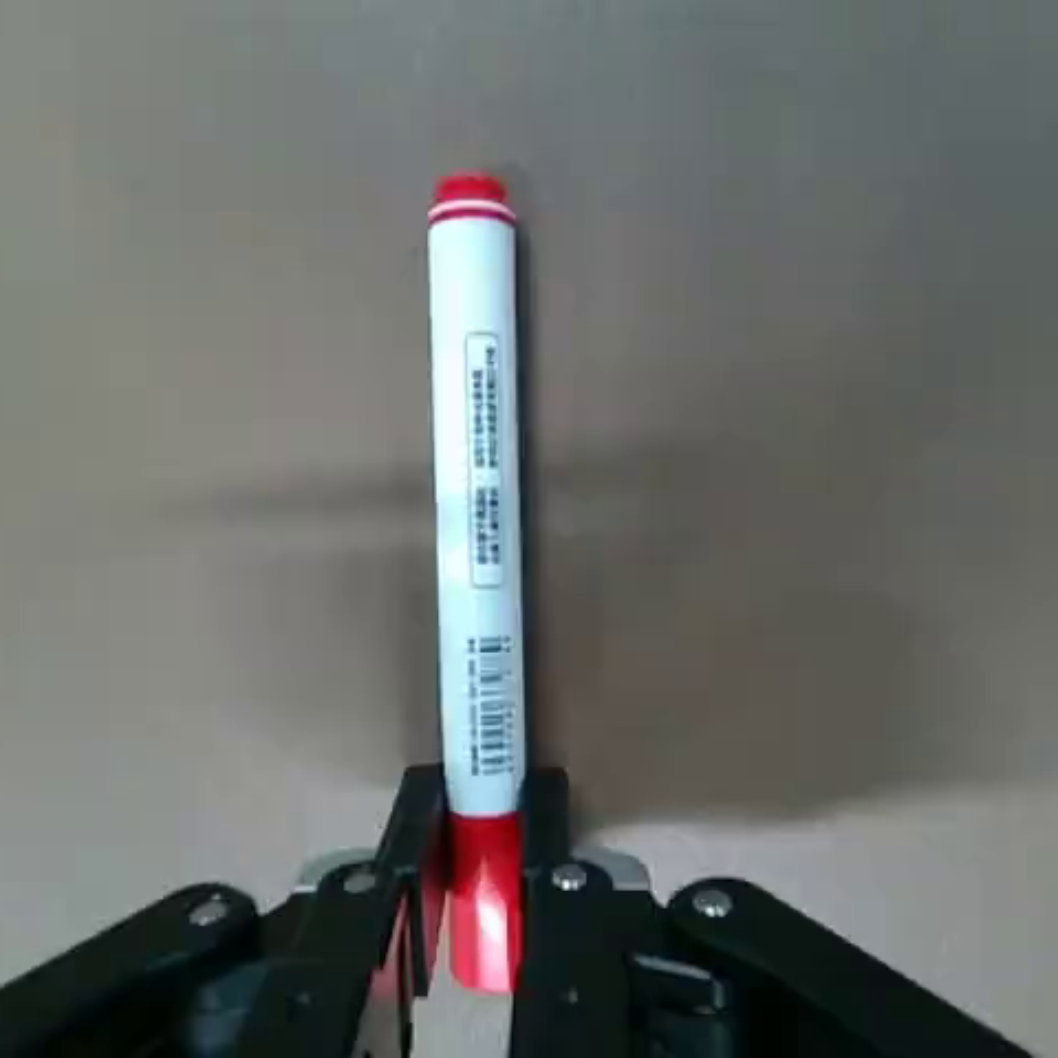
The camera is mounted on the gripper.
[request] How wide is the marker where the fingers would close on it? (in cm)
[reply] 1.3 cm
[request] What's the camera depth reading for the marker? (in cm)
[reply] 14.2 cm
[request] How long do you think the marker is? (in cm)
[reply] 13.5 cm
